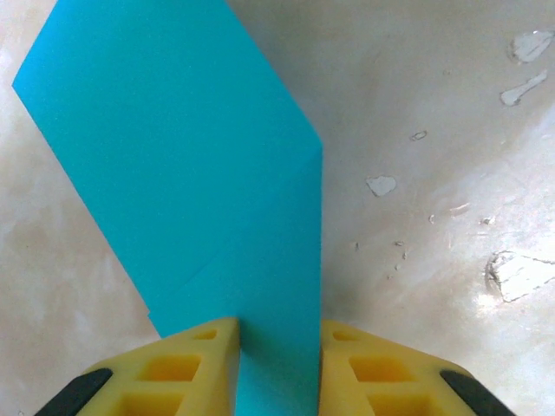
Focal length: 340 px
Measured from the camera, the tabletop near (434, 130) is 9 centimeters away.
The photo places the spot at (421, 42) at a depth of 9 centimeters.
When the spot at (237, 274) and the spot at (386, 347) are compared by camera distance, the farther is the spot at (237, 274).
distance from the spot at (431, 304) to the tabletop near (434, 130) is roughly 5 centimeters
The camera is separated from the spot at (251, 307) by 9 centimeters.
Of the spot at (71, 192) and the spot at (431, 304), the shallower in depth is the spot at (431, 304).
